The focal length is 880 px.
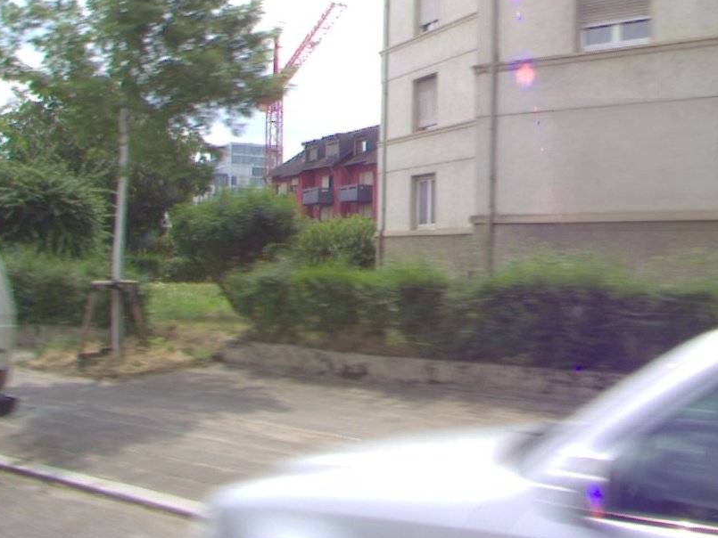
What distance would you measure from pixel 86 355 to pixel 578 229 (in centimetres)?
873

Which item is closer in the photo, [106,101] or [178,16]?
[178,16]

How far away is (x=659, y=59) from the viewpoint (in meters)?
15.2

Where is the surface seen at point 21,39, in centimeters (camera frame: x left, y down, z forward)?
(392, -267, 1150)

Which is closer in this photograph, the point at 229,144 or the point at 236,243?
the point at 229,144

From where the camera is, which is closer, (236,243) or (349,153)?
(236,243)

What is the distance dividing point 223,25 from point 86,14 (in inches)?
69.9

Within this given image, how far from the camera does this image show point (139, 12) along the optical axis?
34.2 feet

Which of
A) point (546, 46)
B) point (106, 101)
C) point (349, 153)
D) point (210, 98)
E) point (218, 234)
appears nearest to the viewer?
point (210, 98)

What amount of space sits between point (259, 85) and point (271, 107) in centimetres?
30

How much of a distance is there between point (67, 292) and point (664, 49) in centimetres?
1076

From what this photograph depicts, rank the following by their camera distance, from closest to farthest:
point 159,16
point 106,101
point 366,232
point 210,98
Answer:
point 159,16
point 210,98
point 106,101
point 366,232

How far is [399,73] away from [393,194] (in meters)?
3.91

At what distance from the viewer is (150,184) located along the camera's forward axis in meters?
37.4

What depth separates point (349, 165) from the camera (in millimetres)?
79934

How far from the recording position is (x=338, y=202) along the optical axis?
80.5 metres

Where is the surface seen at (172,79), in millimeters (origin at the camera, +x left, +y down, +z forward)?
(2385, -2424, 12309)

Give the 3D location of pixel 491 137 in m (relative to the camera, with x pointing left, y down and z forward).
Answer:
(-2.73, -2.61, 17.81)

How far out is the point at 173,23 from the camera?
39.0 feet

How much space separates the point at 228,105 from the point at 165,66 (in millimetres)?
1145

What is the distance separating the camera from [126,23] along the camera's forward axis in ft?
35.3

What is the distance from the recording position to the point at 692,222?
14.8 m

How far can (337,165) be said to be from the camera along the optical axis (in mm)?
80635
